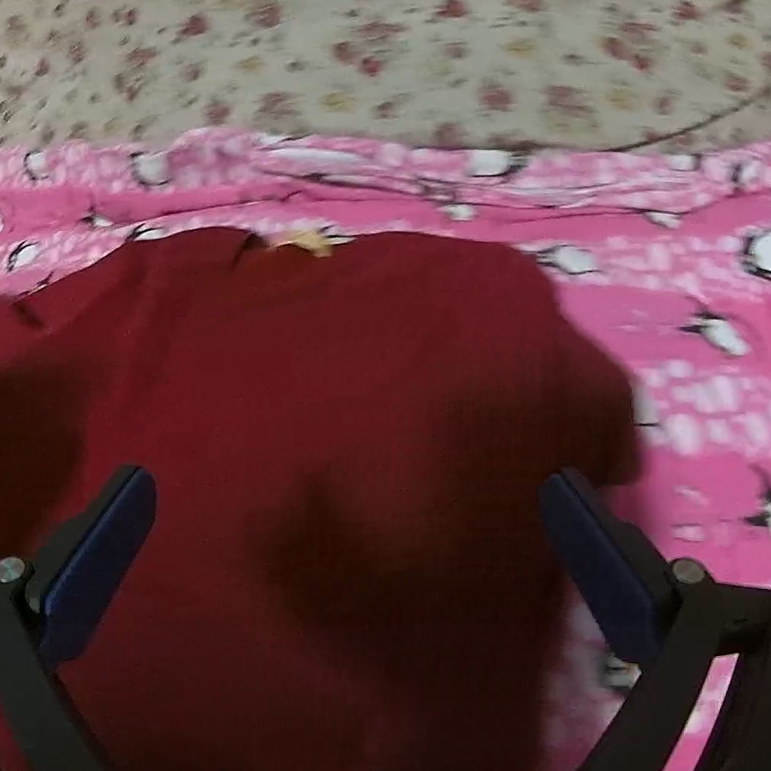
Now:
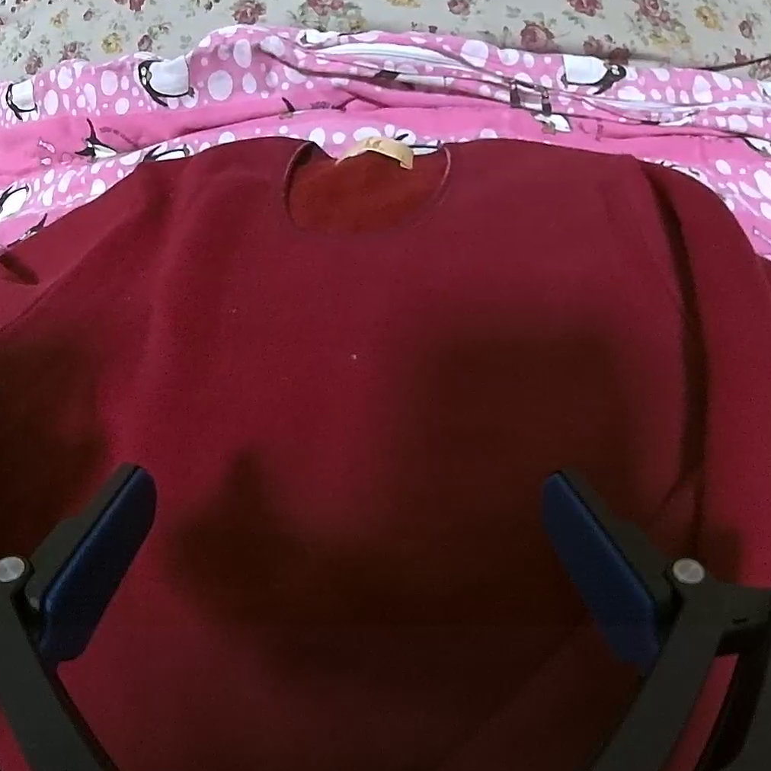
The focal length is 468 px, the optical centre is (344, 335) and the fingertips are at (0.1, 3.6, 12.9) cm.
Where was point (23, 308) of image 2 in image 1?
[33, 348]
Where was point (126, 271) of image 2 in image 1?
[107, 326]
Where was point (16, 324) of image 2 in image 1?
[26, 359]
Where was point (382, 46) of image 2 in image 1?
[316, 151]
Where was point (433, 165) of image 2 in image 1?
[347, 252]
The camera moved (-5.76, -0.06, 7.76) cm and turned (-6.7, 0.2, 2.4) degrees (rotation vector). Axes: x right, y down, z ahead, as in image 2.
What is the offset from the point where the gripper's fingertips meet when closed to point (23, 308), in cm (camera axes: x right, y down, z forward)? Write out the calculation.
Same point in image 1: (33, 348)
Lens distortion: too large to triangulate
Depth ~ 20.5 cm
Right of the camera ~ -17.0 cm
Down from the camera ~ -1.4 cm
From the fingertips = (right, down, depth) - fingertips = (-17.0, -1.4, 20.5) - (0.1, 3.6, 12.9) = (-17.1, -5.0, 7.6) cm
Between the fingers? no
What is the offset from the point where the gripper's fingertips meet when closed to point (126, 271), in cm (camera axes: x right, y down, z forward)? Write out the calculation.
Same point in image 1: (107, 326)
Lens distortion: too large to triangulate
Depth ~ 22.1 cm
Right of the camera ~ -11.2 cm
Down from the camera ~ -3.3 cm
From the fingertips = (right, down, depth) - fingertips = (-11.2, -3.3, 22.1) - (0.1, 3.6, 12.9) = (-11.3, -6.9, 9.2) cm
Between the fingers? no
